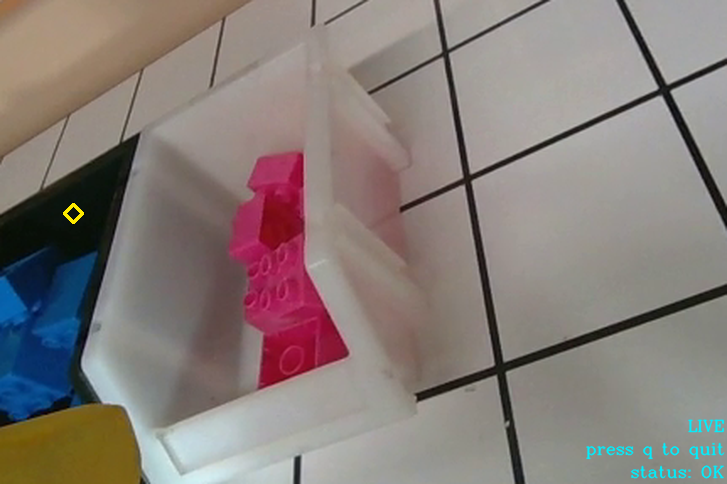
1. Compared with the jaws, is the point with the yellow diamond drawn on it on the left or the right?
Left, that's it.
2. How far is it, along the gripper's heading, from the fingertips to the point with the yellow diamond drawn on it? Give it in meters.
The point with the yellow diamond drawn on it: 0.265 metres.
